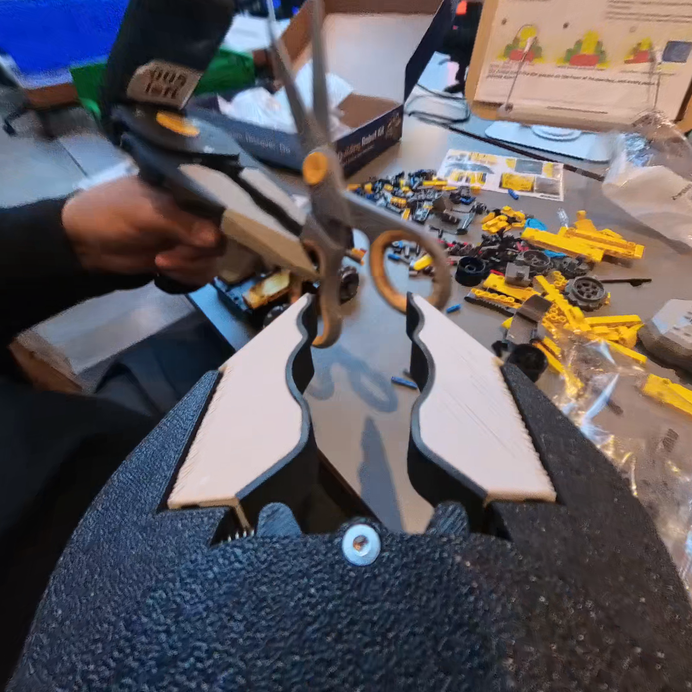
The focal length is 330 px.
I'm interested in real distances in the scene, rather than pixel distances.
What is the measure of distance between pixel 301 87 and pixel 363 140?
22.9 centimetres

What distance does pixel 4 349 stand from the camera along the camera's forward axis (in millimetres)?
424

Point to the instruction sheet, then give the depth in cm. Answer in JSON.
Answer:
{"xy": [604, 24], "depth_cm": 42.6}

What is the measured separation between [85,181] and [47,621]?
68.9 cm

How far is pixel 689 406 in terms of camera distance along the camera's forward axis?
0.836 ft

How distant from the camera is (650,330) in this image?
0.930 feet

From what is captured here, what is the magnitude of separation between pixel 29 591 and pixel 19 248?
0.756 feet

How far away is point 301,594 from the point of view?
4.8 cm

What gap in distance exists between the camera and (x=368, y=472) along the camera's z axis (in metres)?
0.252

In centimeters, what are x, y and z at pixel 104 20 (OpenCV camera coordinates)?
(-52.6, -71.7, 73.3)

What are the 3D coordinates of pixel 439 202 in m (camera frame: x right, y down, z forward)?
(0.129, -0.195, 0.434)

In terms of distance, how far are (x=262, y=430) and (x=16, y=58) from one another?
1087 millimetres

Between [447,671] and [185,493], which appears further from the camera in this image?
[185,493]

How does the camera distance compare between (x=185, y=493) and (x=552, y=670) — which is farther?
(x=185, y=493)

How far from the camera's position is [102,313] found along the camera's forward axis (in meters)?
1.384

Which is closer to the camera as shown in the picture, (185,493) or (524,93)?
(185,493)

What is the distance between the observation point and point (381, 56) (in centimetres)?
63.0

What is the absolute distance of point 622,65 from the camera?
43.4 cm
